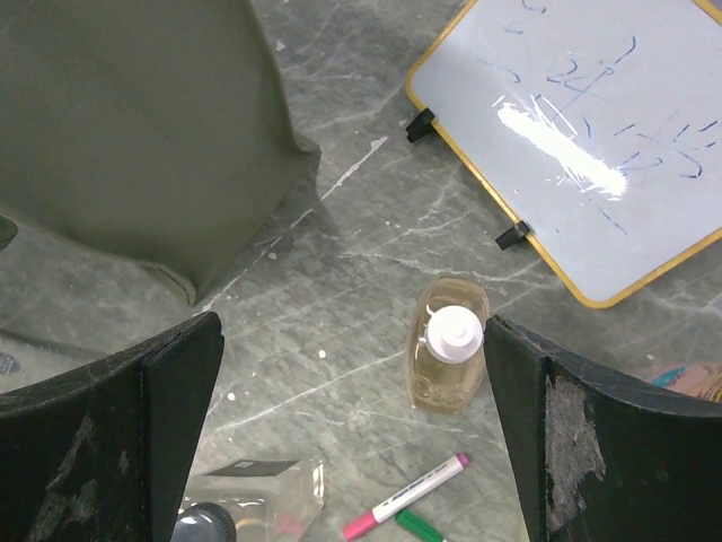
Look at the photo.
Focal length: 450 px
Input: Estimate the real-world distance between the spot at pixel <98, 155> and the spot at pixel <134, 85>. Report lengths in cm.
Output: 4.7 cm
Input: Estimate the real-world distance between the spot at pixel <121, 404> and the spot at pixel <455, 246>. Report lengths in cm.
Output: 38.3 cm
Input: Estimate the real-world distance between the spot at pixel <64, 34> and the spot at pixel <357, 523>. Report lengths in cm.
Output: 39.4 cm
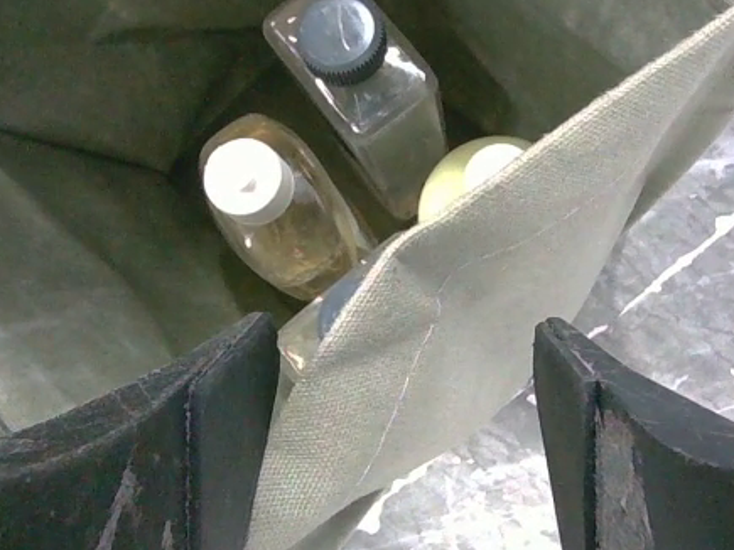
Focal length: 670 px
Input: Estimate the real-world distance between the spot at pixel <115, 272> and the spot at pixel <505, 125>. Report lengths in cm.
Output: 20.9 cm
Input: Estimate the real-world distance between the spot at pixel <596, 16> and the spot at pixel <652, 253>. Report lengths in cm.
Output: 23.3 cm
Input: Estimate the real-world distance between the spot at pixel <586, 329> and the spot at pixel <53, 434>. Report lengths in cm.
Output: 36.2 cm
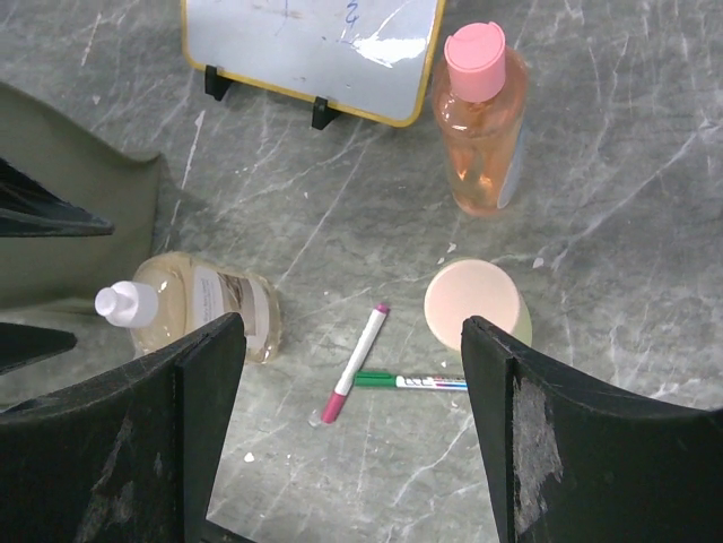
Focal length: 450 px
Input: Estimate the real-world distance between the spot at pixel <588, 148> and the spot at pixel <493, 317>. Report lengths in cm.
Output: 25.6 cm
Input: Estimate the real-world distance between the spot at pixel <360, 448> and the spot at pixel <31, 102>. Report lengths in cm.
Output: 42.9 cm
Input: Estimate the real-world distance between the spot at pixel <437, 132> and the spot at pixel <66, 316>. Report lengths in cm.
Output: 48.9 cm
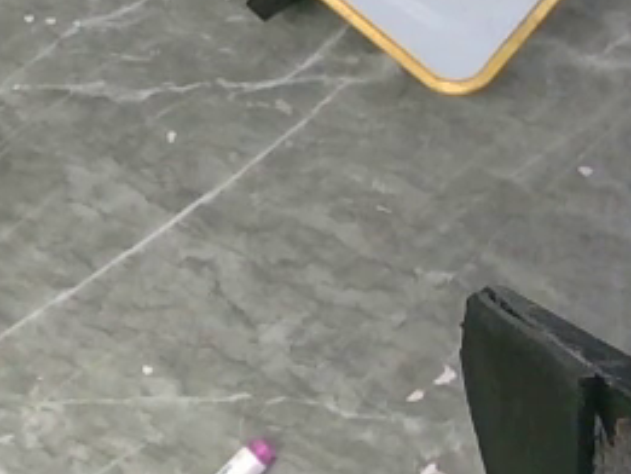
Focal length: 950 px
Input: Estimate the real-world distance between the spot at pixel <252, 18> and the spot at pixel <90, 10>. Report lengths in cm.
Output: 7.9 cm
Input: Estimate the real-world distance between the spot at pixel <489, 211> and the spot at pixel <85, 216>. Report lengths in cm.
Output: 18.5 cm
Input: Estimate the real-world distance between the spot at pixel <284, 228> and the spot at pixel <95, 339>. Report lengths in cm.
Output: 9.9 cm
